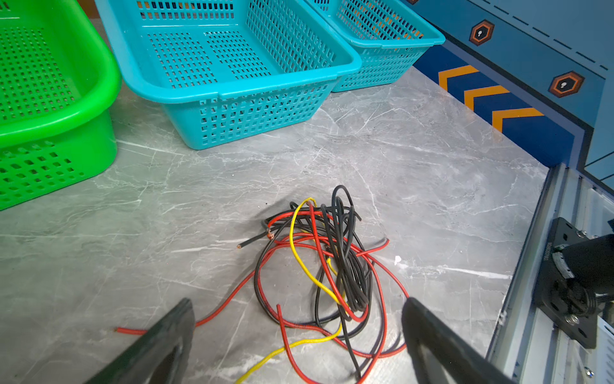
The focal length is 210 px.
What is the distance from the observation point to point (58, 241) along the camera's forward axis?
0.190m

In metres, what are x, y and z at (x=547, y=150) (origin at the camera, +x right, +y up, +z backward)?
(0.568, 0.082, -0.491)

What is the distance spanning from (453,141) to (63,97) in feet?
2.024

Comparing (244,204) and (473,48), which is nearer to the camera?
(244,204)

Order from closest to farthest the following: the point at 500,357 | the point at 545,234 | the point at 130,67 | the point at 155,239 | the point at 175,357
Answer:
the point at 175,357, the point at 130,67, the point at 155,239, the point at 500,357, the point at 545,234

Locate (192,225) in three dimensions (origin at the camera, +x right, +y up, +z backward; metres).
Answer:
(-0.112, -0.036, -0.224)

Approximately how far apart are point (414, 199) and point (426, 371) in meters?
0.270

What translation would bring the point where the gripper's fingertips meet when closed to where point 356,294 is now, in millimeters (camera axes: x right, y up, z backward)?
(47, -33, -85)

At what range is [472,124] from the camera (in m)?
0.478

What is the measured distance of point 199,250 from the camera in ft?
0.701

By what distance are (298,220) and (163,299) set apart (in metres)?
0.144

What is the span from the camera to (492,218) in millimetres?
338

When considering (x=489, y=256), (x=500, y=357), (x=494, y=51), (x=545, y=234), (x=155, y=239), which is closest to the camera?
(x=155, y=239)

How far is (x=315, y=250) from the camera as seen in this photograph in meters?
0.243

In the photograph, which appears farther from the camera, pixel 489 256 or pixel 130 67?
pixel 489 256

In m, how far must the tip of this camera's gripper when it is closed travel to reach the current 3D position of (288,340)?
0.126

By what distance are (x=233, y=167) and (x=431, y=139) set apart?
14.45 inches

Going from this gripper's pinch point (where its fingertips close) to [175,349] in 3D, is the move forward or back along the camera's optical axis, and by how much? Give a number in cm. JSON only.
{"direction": "back", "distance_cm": 1.7}

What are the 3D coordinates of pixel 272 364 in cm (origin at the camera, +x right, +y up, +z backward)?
(-2.3, -14.0, -18.3)

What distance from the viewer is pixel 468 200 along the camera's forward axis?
34.6cm

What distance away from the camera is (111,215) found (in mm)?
211

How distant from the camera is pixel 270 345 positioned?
189mm

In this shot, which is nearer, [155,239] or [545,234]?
[155,239]

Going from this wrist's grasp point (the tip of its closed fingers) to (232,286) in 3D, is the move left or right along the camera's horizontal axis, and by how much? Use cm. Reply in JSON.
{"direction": "left", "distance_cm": 6.5}

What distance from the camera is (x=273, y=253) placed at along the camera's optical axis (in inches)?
9.03

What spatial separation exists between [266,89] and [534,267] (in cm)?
42.7

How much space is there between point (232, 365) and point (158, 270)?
0.102 meters
